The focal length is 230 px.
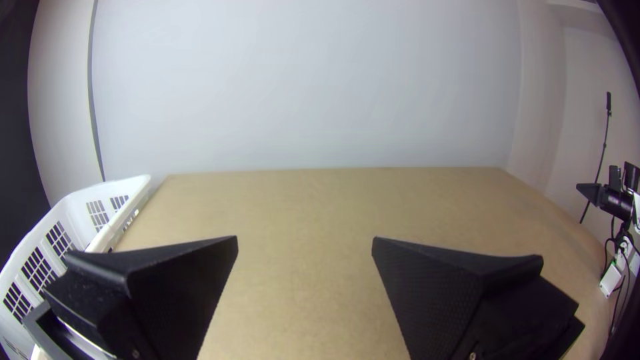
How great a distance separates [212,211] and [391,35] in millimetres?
703

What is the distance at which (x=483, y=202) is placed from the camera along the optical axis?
0.454 metres

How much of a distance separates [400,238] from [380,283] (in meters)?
0.108

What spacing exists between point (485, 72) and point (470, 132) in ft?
0.935

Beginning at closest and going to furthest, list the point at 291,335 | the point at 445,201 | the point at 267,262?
the point at 291,335
the point at 267,262
the point at 445,201

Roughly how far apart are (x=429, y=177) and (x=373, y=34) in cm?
46.0

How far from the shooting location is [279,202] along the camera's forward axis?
17.32 inches

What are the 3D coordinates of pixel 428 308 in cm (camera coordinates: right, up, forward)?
(4.1, -4.1, 6.0)

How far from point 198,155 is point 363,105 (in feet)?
1.738

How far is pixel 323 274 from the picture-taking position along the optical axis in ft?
0.910

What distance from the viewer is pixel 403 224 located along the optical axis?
1.241 feet

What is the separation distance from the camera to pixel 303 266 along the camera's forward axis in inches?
11.43

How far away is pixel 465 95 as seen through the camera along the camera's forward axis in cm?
69.0

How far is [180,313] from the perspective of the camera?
0.185 feet

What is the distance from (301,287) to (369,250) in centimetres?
12.0

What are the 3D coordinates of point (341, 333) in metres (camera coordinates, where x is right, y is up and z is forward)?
(0.038, -0.154, 0.199)

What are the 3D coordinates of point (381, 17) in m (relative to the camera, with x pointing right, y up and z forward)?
(0.240, 0.517, 0.542)

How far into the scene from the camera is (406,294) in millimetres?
75

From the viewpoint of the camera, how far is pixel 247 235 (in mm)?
343

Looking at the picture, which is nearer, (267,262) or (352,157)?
(267,262)

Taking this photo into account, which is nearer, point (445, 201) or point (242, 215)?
point (242, 215)

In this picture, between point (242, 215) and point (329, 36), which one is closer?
point (242, 215)

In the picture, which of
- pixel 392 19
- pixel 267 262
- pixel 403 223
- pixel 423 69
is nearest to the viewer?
pixel 267 262
